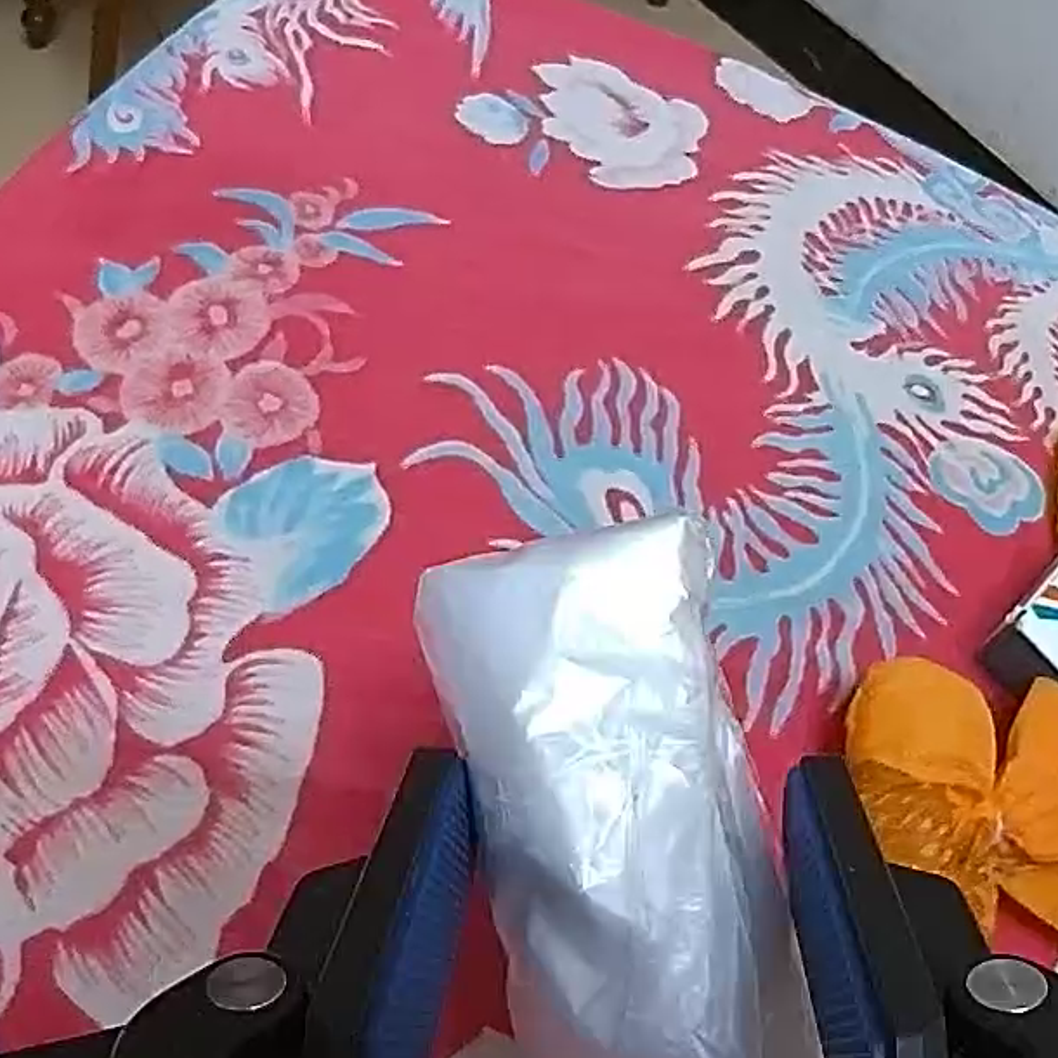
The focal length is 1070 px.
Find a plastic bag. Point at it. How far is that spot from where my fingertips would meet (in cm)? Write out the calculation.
Where the fingertips would meet: at (635, 783), depth ≈ 13.1 cm
Plastic bag: at (658, 996), depth ≈ 10.7 cm
Ahead = object depth − fingertip depth = 10.7 − 13.1 = -2.4 cm
Right of the fingertips ≈ 0.2 cm
Down from the fingertips ≈ 1.8 cm
Distance = √(ahead² + right² + down²) = √((-2.4)² + 0.2² + 1.8²) = 3.0 cm
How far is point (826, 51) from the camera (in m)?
1.643
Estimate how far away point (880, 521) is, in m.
0.247
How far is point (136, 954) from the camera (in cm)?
13.5
